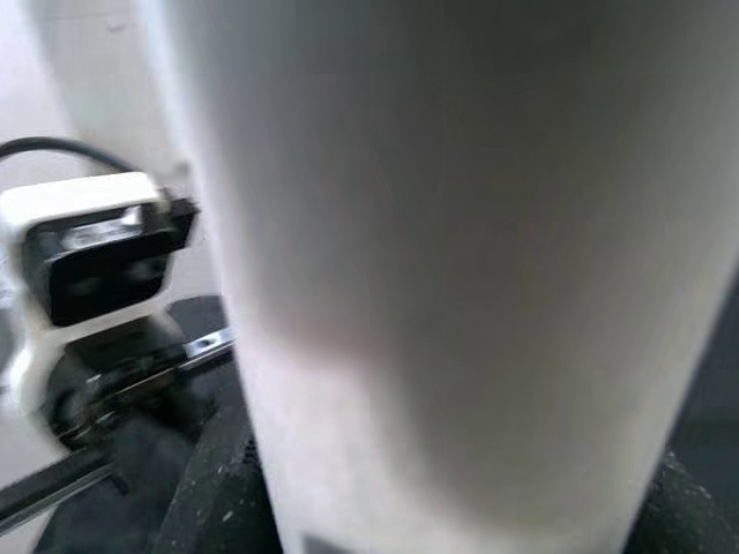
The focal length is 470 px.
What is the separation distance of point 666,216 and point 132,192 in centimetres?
15.1

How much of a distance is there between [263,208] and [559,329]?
3.3cm

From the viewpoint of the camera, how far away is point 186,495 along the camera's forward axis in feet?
0.197

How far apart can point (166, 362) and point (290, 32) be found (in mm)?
176

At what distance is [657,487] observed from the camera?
6.4 centimetres

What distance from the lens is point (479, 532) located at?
6.1 centimetres

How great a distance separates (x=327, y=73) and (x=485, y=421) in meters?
0.040

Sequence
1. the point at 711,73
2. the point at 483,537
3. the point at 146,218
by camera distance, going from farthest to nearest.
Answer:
1. the point at 146,218
2. the point at 483,537
3. the point at 711,73

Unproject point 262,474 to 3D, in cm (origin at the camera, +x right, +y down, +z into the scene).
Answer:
(-1.5, 2.8, 6.5)

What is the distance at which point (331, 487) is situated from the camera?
0.200 feet

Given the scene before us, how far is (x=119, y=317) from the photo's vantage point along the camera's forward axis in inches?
7.13

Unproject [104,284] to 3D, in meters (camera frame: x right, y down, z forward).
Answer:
(-0.089, 0.004, 0.155)

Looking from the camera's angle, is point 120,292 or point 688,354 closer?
point 688,354

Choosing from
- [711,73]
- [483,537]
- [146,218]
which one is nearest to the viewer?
[711,73]

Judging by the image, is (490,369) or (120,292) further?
(120,292)

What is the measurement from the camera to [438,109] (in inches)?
1.53

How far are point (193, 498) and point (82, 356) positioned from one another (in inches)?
5.58

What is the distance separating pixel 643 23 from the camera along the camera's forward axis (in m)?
0.037

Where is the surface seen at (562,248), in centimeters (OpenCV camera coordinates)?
(1.8, -0.2, 4.4)

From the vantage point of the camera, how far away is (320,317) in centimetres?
5.1

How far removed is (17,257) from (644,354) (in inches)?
6.59

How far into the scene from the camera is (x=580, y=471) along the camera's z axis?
58 millimetres

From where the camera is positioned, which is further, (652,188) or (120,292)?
(120,292)
